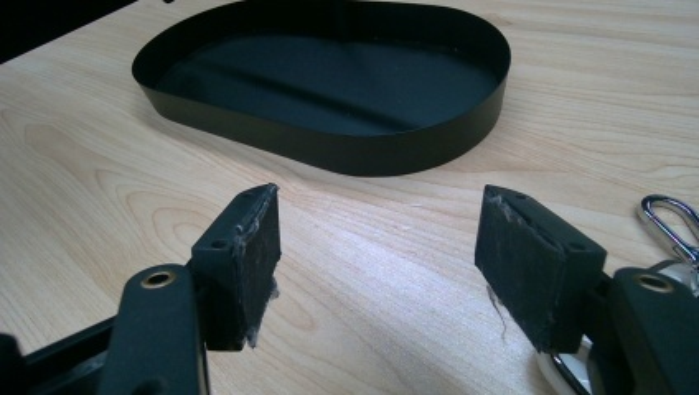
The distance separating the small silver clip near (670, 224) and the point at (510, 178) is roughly 6.7 cm.
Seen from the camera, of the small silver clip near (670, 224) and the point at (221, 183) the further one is the point at (221, 183).
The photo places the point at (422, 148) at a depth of 18.5 cm.
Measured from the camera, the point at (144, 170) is 23.5 cm away.
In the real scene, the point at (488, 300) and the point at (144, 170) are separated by 22.1 cm, point to point.
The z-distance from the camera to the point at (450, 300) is 14.7 cm.
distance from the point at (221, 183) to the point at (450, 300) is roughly 14.6 cm
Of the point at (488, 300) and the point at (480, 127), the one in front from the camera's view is the point at (488, 300).
